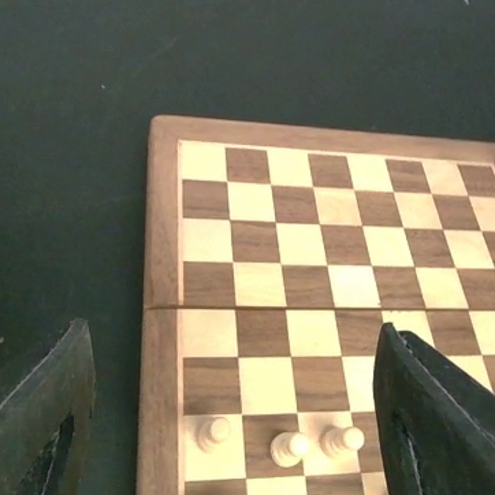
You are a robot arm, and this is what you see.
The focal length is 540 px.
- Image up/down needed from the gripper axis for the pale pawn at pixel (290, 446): Down
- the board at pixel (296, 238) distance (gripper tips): 255 mm
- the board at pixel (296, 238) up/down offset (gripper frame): Down by 117 mm
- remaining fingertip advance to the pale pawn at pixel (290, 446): 101 mm
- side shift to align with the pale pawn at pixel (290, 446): Right by 25 mm
